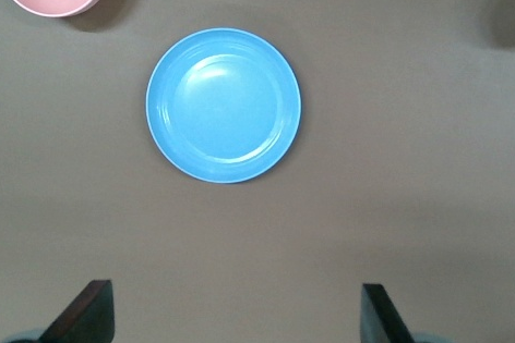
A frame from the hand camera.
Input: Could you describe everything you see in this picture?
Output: A shiny blue plate lies on a plain greyish-brown surface, with part of a pink round item peeking in at the top left. Two dark gripper fingers reach in from the bottom edge, and there is a shadow in the top right corner.
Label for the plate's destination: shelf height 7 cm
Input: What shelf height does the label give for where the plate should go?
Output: The label gives a shelf height of 7 cm.
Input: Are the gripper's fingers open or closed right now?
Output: The gripper is open, with its two fingers spread wide apart.
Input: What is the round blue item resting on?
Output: A plain greyish-brown surface.
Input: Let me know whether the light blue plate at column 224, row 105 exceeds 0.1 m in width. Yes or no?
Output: yes
